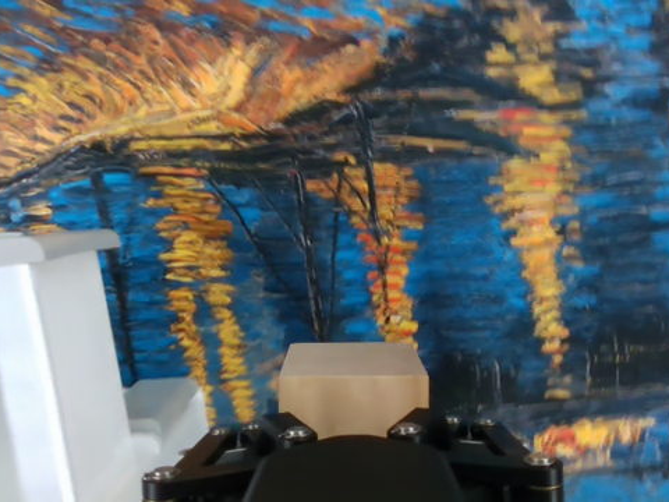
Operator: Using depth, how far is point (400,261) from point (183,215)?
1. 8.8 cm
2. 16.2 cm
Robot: 2.
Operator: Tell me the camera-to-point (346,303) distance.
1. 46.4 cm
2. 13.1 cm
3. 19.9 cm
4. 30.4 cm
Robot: 1.
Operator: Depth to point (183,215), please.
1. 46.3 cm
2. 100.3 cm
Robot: 1.
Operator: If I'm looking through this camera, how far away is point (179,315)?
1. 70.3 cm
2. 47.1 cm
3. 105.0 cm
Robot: 2.
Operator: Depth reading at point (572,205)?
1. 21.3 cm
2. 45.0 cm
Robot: 2.
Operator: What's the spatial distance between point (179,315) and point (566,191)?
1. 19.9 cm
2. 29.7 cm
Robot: 2.
